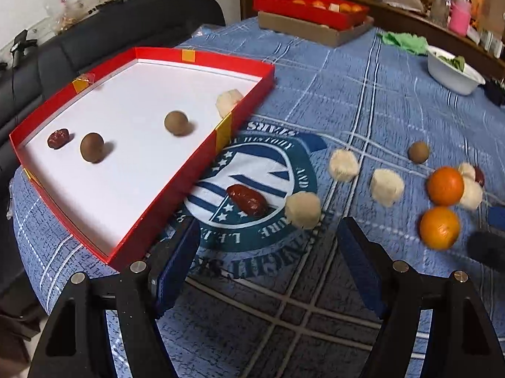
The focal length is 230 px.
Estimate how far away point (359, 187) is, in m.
0.17
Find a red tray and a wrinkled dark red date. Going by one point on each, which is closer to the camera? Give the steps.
Red tray: pixel (278, 2), depth: about 42.1 cm
Wrinkled dark red date: pixel (250, 200), depth: about 14.8 cm
Depths: 14.8 < 42.1
Closer: wrinkled dark red date
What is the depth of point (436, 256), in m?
0.12
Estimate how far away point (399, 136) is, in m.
0.21
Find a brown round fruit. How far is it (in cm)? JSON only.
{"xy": [92, 143], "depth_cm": 15.7}
